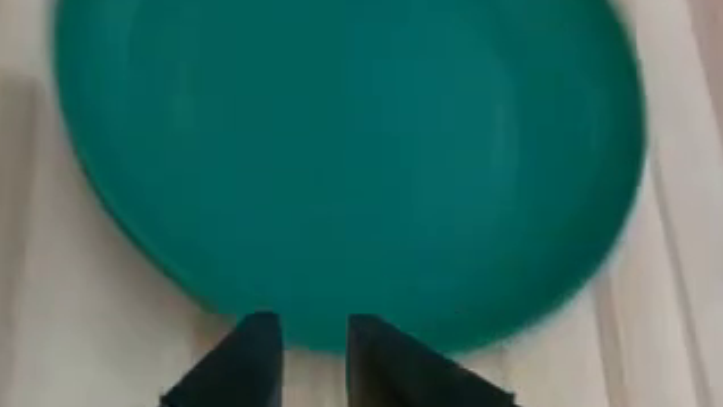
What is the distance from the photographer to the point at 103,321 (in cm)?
27.3

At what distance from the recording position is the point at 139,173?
288 millimetres

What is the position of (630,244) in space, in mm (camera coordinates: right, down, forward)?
(124, 20, 370)

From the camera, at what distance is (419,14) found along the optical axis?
362mm

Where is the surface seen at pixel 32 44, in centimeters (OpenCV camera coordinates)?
(-14.3, -7.0, 30.3)

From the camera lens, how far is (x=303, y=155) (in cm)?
31.7

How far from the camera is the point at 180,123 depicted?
30.3cm

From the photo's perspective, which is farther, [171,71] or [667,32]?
[667,32]

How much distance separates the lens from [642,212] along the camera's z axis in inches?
14.90

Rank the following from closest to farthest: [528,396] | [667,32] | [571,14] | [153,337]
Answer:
[153,337] → [528,396] → [571,14] → [667,32]

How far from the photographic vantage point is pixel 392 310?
0.30 m

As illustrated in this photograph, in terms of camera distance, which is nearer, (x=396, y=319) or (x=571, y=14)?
(x=396, y=319)

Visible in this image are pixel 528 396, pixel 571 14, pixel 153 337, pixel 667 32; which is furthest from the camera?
pixel 667 32

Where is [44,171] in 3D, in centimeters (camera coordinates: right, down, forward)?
(-13.0, -1.3, 28.6)

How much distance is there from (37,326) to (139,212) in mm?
59

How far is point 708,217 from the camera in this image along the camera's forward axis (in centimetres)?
39.1

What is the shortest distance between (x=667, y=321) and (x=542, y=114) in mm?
111

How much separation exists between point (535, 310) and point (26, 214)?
0.20 meters

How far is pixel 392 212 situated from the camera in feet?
1.05

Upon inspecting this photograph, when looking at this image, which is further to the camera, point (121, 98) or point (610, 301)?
point (610, 301)

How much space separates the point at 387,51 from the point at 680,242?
16.8 cm

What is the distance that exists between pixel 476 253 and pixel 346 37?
0.376 ft

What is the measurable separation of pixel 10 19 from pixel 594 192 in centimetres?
26.4
